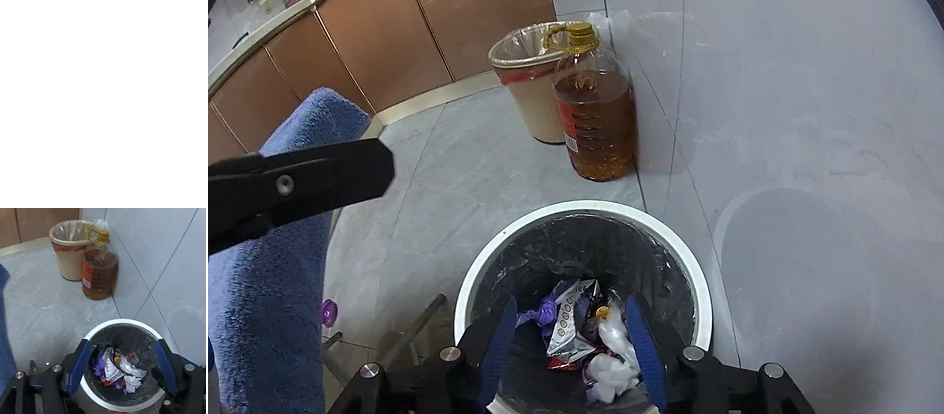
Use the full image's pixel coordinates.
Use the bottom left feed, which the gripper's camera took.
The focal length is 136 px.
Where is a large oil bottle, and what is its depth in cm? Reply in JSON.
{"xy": [100, 274], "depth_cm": 56.5}
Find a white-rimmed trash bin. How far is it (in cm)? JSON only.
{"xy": [123, 322], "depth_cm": 36.7}
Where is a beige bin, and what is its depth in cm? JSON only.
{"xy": [68, 254], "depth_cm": 55.7}
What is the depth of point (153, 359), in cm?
38.8
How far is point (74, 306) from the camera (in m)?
0.65
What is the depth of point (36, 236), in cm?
73.9
